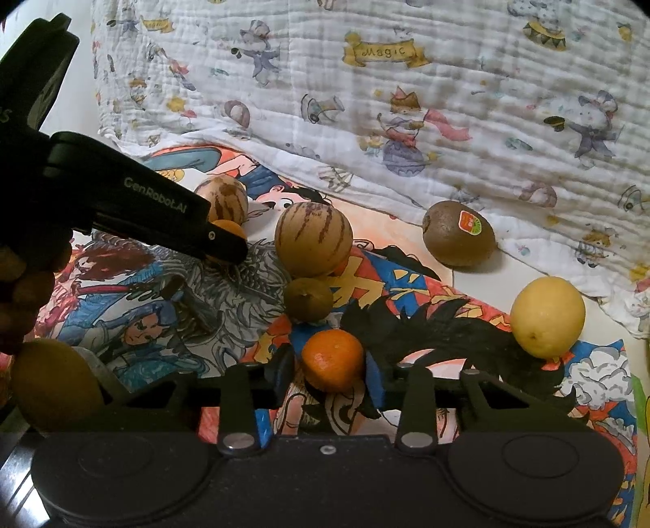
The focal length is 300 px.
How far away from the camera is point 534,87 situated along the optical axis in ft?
0.514

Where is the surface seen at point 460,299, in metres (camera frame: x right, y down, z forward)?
(0.098, 0.014, 0.211)

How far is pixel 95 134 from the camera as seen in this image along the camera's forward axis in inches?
19.09

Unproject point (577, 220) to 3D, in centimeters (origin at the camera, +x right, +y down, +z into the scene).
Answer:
(23.0, -5.5, 20.7)

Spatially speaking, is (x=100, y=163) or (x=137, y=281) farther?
(x=137, y=281)

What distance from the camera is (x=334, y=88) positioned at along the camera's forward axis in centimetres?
23.1

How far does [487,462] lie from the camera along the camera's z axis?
4.5 cm

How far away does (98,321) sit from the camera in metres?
0.164

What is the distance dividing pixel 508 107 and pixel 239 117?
0.268 m

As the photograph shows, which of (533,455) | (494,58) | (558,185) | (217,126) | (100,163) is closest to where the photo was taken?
(533,455)

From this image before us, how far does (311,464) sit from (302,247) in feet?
0.484

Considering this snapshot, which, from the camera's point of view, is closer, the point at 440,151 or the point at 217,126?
the point at 440,151

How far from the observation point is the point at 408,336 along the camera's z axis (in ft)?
0.608

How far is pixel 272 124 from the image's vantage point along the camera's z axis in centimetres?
28.0

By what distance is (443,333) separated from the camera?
7.41 inches

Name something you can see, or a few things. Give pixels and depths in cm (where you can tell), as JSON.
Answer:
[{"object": "stickered kiwi", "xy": [458, 233], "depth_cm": 21.3}, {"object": "yellow-green fruit", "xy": [53, 381]}, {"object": "small greenish citrus", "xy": [308, 299], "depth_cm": 17.5}, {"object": "lemon", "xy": [546, 317], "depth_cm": 15.3}, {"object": "striped melon", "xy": [313, 239], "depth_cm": 18.6}, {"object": "white printed quilt", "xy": [406, 101], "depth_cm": 21.4}]

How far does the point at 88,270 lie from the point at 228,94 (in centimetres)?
23.4

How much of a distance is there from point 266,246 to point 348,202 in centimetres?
9.6
